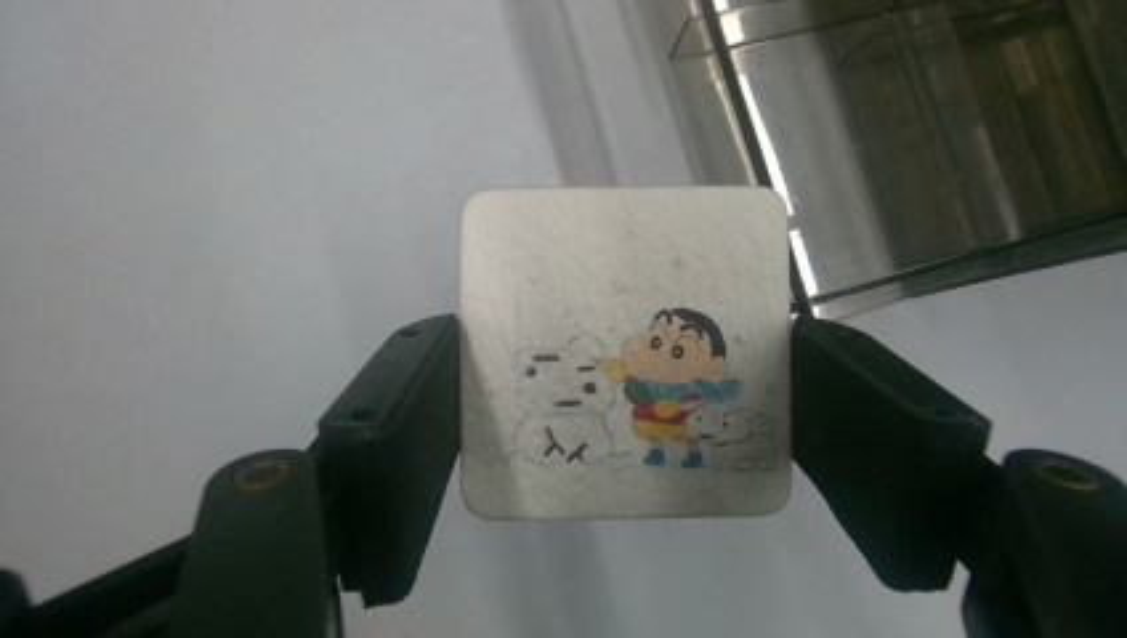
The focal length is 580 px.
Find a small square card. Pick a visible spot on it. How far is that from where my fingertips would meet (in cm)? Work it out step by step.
Where the fingertips would meet: pixel (608, 363), depth: about 11.2 cm
Small square card: pixel (628, 283), depth: about 8.5 cm
Ahead = object depth - fingertip depth = 8.5 - 11.2 = -2.7 cm
Right of the fingertips: about 0.1 cm
Down from the fingertips: about -1.4 cm
Distance = sqrt(ahead^2 + right^2 + down^2) = sqrt((-2.7)^2 + 0.1^2 + (-1.4)^2) = 3.0 cm
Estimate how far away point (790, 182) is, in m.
0.18
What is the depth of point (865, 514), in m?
0.07
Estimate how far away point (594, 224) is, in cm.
8.6
